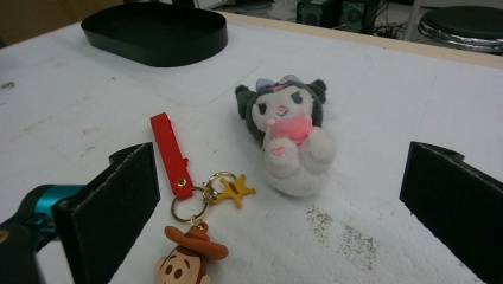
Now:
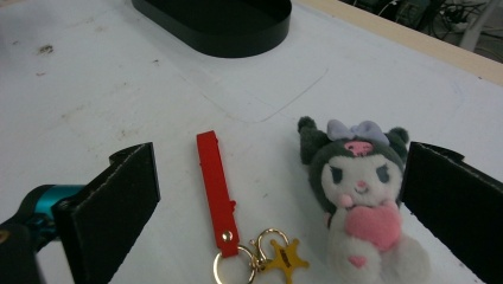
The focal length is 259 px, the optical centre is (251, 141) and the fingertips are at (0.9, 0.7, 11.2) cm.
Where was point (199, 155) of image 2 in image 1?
[153, 130]
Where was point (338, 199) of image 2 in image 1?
[265, 123]
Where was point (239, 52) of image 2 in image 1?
[185, 60]
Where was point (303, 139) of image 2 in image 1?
[239, 99]
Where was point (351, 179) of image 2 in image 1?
[273, 106]
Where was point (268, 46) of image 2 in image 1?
[211, 53]
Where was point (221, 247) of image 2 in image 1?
[176, 192]
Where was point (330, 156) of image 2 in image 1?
[256, 98]
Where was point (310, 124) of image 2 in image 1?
[244, 89]
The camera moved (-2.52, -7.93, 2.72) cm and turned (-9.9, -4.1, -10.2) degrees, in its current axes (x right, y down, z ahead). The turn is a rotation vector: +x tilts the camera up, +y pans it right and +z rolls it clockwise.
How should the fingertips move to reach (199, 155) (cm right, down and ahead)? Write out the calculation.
Same point in image 1: (153, 130)
Lens distortion: small
Corrected for the turn = (153, 130) rotated by (9.9, 4.1, 10.2) degrees = (179, 70)
Disparity in y = 70 - 155 = -85 px
Pixels from centre = 70 - 141 = -71 px
Depth = (focal length * move down - pixels from centre * move ahead) / disparity = (259 * (-7.93) - (-71) * 2.72) / (-85) = (-2053.87 - (-193.12)) / (-85) = -1860.75 / (-85) = 21.9 cm
Right of the camera = (x - centre x) * depth / focal length = (199 - 251) * 21.9 / 259 = -4.4 cm
Down from the camera = (y - centre y) * depth / focal length = (155 - 141) * 21.9 / 259 = 1.2 cm
Offset = (right, down, depth) - fingertips = (-4.4, 1.2, 21.9) - (0.9, 0.7, 11.2) = (-5.3, 0.5, 10.7) cm
Between the fingers? no
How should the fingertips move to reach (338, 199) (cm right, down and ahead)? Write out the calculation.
Same point in image 1: (265, 123)
Lens distortion: small
Corrected for the turn = (265, 123) rotated by (9.9, 4.1, 10.2) degrees = (291, 82)
Disparity in y = 82 - 199 = -117 px
Pixels from centre = 82 - 141 = -59 px
Depth = (focal length * move down - pixels from centre * move ahead) / disparity = (259 * (-7.93) - (-59) * 2.72) / (-117) = (-2053.87 - (-160.48)) / (-117) = -1893.39 / (-117) = 16.2 cm
Right of the camera = (x - centre x) * depth / focal length = (338 - 251) * 16.2 / 259 = 5.4 cm
Down from the camera = (y - centre y) * depth / focal length = (199 - 141) * 16.2 / 259 = 3.6 cm
Offset = (right, down, depth) - fingertips = (5.4, 3.6, 16.2) - (0.9, 0.7, 11.2) = (4.5, 2.9, 5.0) cm
Between the fingers? no
